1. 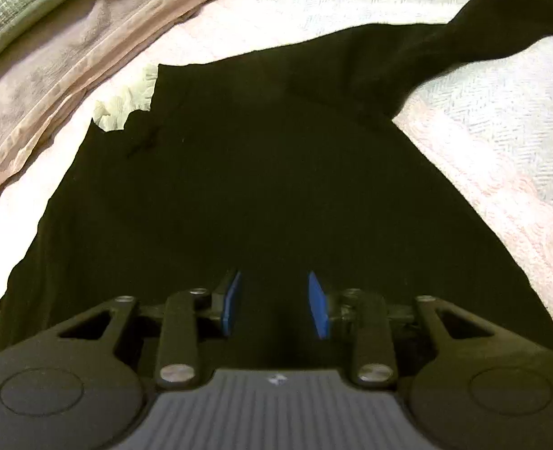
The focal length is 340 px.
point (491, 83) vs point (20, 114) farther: point (20, 114)
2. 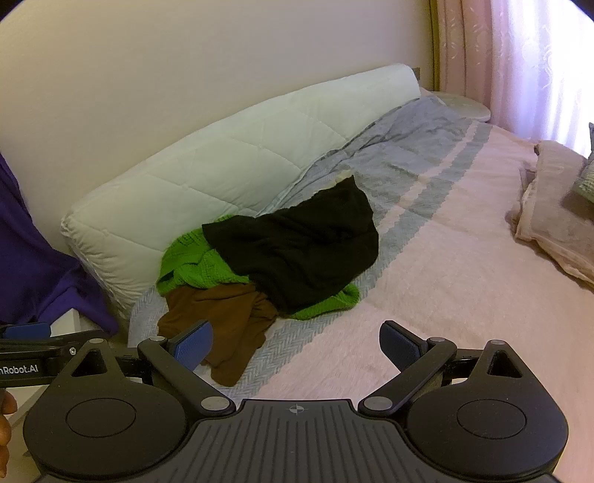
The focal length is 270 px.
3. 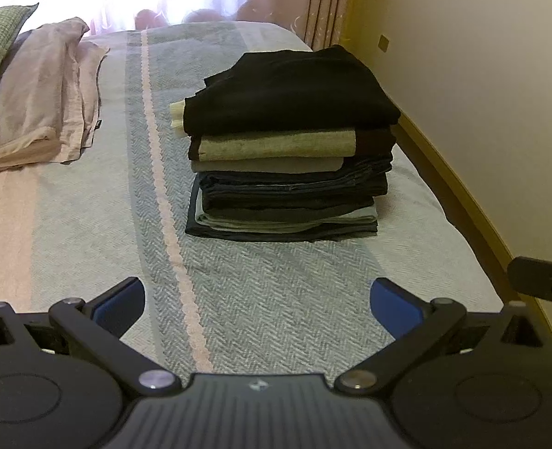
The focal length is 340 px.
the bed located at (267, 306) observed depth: 54.8 cm
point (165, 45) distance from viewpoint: 97.0 cm
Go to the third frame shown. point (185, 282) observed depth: 55.8 cm
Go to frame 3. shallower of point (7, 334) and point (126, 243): point (7, 334)
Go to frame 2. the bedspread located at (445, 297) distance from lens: 45.1 cm
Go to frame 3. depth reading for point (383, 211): 68.5 cm
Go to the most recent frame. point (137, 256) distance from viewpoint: 57.4 cm
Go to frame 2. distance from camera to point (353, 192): 64.4 cm
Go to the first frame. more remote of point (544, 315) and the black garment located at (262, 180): the black garment located at (262, 180)
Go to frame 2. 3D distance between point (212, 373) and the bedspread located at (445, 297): 45.4 cm
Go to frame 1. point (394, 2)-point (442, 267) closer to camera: point (442, 267)
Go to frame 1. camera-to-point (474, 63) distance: 30.2 cm
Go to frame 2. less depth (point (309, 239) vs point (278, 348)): point (278, 348)
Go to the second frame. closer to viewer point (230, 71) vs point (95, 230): point (95, 230)
